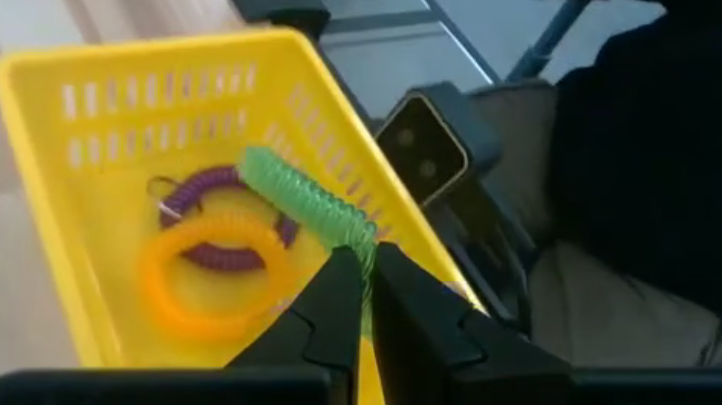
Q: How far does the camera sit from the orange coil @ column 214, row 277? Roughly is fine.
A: 19 cm or so.
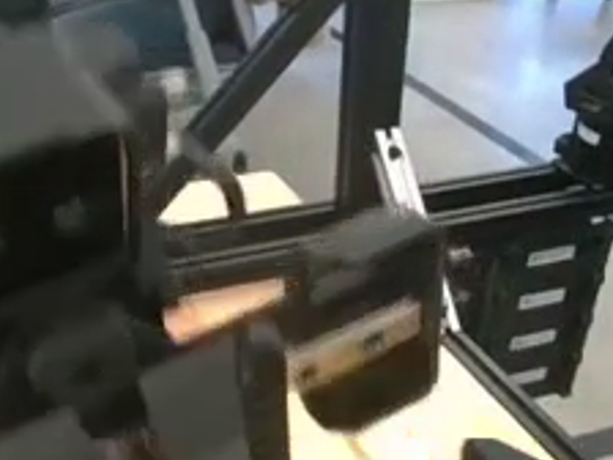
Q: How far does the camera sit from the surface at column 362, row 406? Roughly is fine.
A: 23 cm or so.
